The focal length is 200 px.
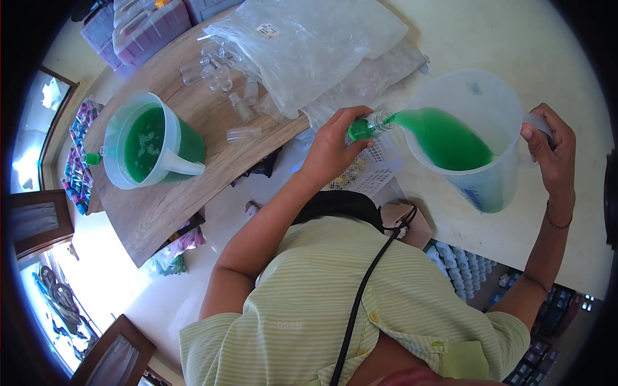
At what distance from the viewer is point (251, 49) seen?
36.1 cm

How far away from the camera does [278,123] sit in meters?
0.511

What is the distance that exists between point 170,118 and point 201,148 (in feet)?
0.658

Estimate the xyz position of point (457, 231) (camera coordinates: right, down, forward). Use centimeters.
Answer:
(85.7, 19.8, 97.2)

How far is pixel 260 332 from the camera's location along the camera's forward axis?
0.460 feet

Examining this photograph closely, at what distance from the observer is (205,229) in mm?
1142

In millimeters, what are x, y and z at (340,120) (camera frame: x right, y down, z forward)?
(35, -111, 267)

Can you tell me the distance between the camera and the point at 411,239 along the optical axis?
1.289 m

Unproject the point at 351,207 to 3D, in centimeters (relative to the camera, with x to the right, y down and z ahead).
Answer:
(7.7, 1.9, 43.4)

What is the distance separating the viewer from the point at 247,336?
0.467ft

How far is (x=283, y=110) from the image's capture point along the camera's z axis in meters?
0.433

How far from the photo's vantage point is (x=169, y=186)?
447 mm

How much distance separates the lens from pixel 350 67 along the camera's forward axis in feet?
1.304

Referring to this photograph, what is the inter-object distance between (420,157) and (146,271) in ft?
4.363
